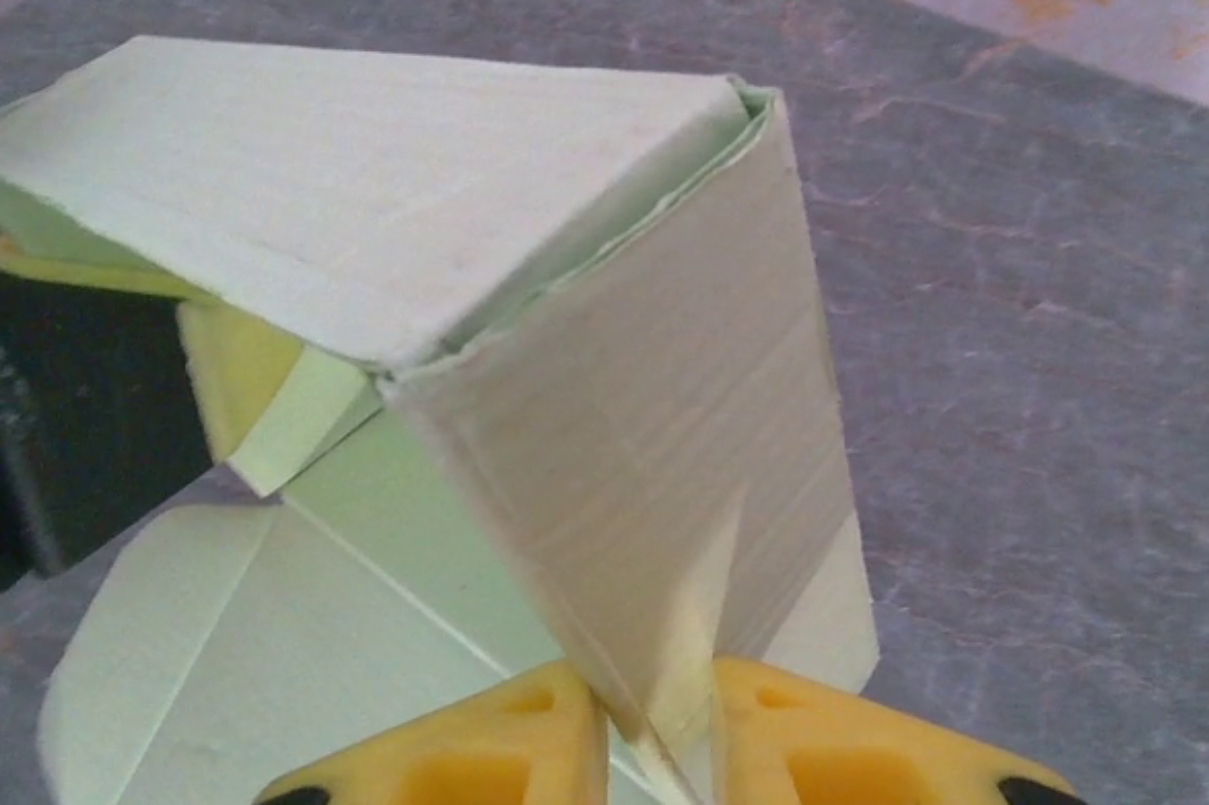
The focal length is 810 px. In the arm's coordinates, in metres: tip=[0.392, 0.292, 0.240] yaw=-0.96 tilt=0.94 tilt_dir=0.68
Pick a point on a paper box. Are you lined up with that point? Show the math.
Paper box: at (503, 320)
Spot straight below the gripper: (658, 693)
Offset right in the picture ≈ -0.007 m
Offset up in the picture ≈ 0.021 m
Picture right, in the arm's axes = (cos(yaw), sin(yaw)) = (cos(-0.96), sin(-0.96)) = (0.574, -0.819)
Picture up, in the arm's axes = (-sin(yaw), cos(yaw)) = (0.819, 0.574)
Move = offset right × picture right + offset up × picture up = -0.007 × (0.574, -0.819) + 0.021 × (0.819, 0.574) = (0.013, 0.018) m
New position = tip + move = (0.392, 0.292) + (0.013, 0.018) = (0.405, 0.310) m
Distance to move = √(0.013² + 0.018²) = 0.022 m
Lined up (within 0.02 m)? 0.022 ≥ 0.02, so no
